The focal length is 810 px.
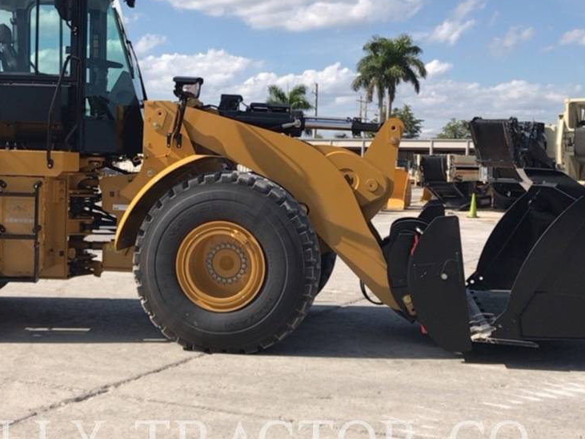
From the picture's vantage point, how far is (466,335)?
5.61 metres

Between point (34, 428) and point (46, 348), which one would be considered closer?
point (34, 428)

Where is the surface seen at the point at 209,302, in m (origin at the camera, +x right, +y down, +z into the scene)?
(-0.60, 0.59, 5.73)

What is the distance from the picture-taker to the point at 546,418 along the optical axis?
4.53 m

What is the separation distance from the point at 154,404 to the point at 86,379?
71 centimetres

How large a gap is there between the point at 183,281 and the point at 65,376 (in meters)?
1.13

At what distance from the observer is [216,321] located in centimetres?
568

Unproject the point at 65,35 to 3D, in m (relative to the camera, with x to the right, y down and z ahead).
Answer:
(-1.76, -1.43, 6.12)

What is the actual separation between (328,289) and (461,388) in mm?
4230

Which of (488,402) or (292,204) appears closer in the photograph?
(488,402)

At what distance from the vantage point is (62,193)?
627 cm

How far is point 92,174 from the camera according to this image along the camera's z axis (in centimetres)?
664

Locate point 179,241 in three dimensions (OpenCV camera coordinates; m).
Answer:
(-0.80, 0.16, 5.70)

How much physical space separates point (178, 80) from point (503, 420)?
3.48m

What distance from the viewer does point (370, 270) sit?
19.3ft

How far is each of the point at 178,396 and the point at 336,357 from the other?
151 centimetres

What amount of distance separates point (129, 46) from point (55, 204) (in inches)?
65.4

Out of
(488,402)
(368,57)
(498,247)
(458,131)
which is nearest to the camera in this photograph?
(488,402)

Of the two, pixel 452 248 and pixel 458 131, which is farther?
pixel 458 131

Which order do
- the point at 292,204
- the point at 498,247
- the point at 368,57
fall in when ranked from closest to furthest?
the point at 292,204 → the point at 498,247 → the point at 368,57

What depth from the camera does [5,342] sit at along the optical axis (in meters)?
5.92

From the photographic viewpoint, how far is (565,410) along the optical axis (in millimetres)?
4694

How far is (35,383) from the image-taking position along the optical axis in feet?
15.8
